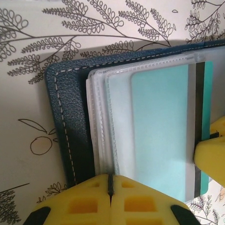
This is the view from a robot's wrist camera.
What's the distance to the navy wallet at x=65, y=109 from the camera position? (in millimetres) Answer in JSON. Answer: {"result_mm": 76}
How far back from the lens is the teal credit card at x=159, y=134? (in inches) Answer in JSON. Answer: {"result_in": 4}
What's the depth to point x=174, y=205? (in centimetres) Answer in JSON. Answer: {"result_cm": 6}
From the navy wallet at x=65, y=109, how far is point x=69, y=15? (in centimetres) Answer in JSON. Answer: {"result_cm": 4}
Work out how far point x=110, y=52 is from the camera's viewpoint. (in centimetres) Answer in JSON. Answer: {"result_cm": 9}
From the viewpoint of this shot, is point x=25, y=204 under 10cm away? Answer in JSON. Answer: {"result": true}
